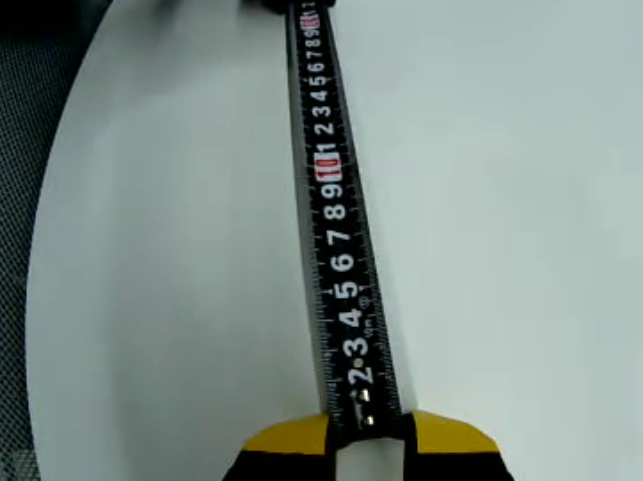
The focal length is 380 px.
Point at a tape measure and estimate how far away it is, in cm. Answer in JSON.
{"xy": [350, 327], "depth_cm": 11.8}
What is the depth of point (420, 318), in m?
0.136
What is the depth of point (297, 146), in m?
0.154
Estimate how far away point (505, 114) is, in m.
0.169
